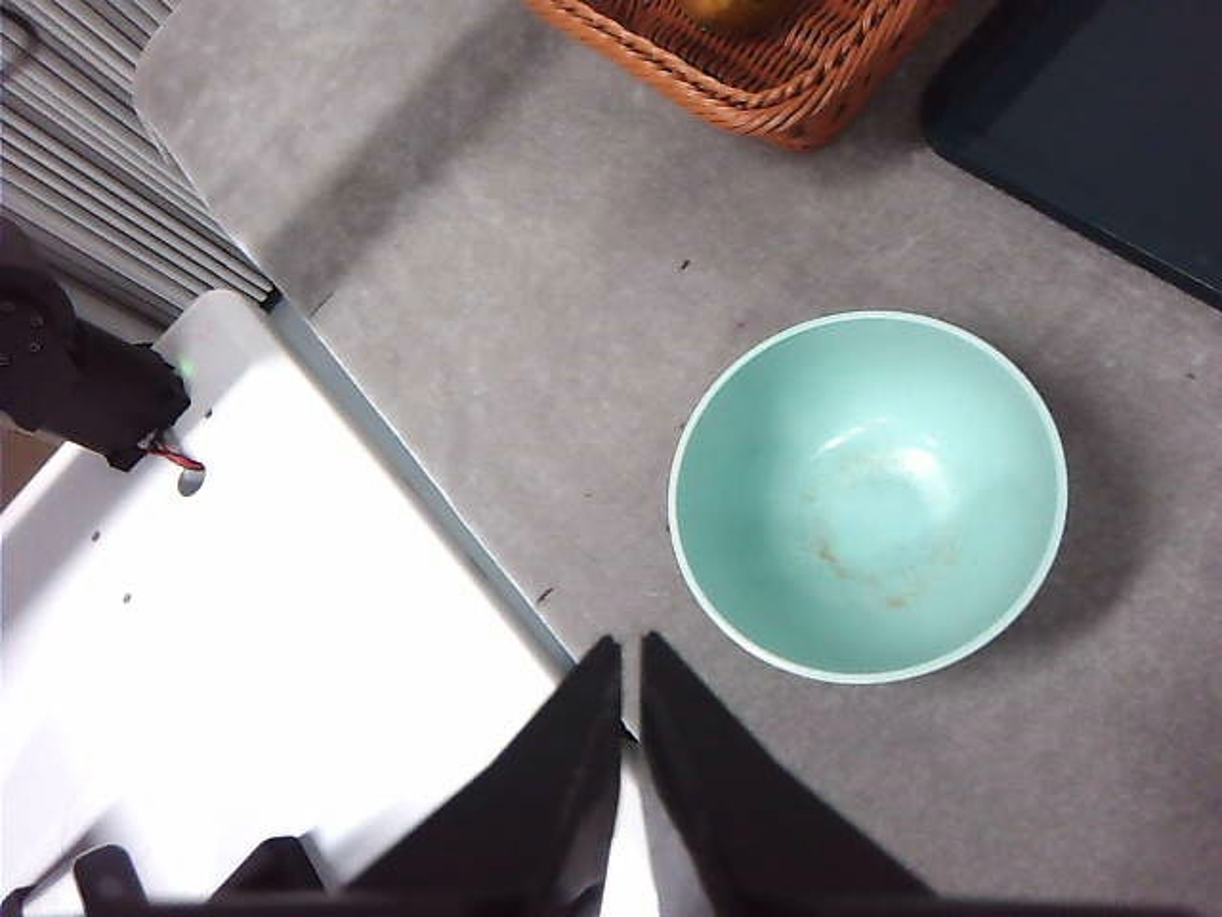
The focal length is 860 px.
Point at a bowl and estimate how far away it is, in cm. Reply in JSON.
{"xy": [871, 491], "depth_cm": 31.8}
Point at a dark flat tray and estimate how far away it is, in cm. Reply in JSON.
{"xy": [1089, 125], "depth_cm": 32.8}
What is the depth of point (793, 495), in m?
0.33
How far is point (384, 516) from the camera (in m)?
0.40
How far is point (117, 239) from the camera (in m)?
1.06
